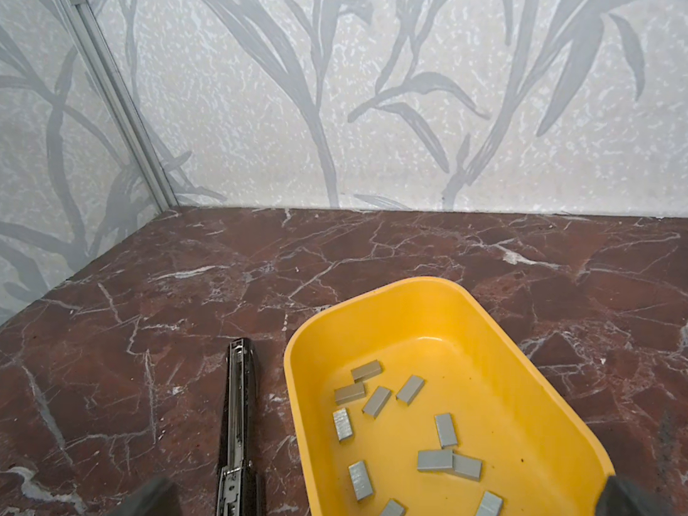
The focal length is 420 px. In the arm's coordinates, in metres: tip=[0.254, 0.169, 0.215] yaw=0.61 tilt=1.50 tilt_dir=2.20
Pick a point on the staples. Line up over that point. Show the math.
Staples: at (435, 459)
Going straight down, the gripper lands: below the image
Offset right in the image ≈ 0.002 m
Offset up in the image ≈ 0.140 m
Image right, in the arm's axes = (cos(yaw), sin(yaw)) = (cos(0.61), sin(0.61)) = (0.820, 0.573)
Image up, in the arm's axes = (-sin(yaw), cos(yaw)) = (-0.573, 0.820)
Move = offset right × image right + offset up × image up = 0.002 × (0.820, 0.573) + 0.140 × (-0.573, 0.820) = (-0.079, 0.116) m
Goal = tip + move = (0.254, 0.169) + (-0.079, 0.116) = (0.175, 0.285) m
Length of the move = √((-0.079)² + 0.116²) = 0.140 m
Lined up to begin with (within 0.02 m)? 0.140 ≥ 0.02, so no
